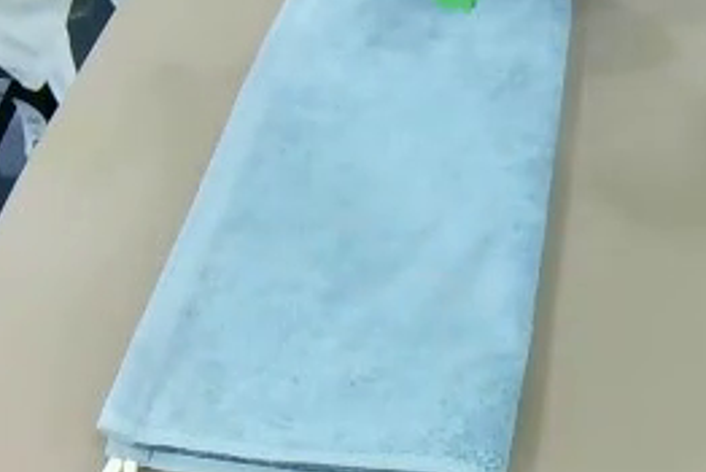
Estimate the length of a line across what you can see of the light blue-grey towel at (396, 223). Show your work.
Physical size ≈ 17.2 cm
Endpoints: (198, 197), (540, 243)
Apparent size = √((540 - 198)² + (243 - 197)²) = 345 px
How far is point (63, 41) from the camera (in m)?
1.29
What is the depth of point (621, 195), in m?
0.49
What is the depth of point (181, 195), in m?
0.48
